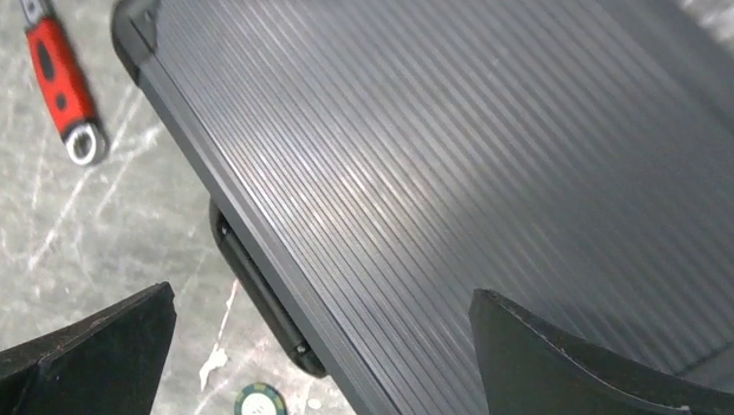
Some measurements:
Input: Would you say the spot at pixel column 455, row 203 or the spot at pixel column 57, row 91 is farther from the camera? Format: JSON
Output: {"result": "spot at pixel column 57, row 91"}
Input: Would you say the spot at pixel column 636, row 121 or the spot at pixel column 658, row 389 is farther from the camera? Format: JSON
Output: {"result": "spot at pixel column 636, row 121"}
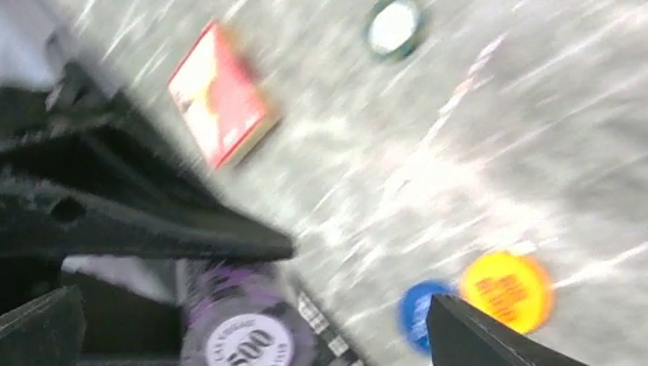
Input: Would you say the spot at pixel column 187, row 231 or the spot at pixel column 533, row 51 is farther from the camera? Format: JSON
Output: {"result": "spot at pixel column 533, row 51"}
